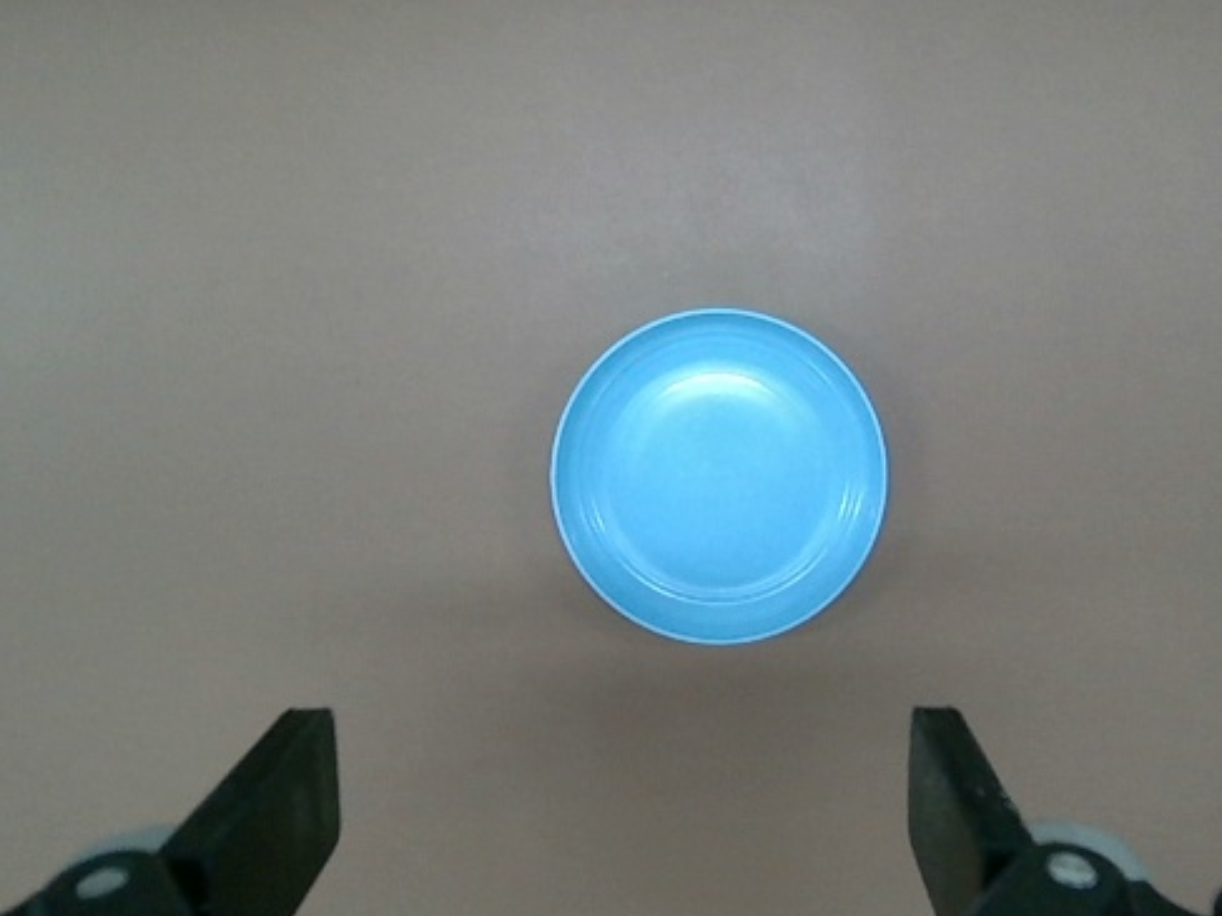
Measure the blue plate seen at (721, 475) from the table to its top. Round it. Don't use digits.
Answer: Two centimetres
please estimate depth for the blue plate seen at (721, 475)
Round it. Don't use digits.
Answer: Fifty-nine centimetres
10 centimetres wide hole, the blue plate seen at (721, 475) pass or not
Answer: No
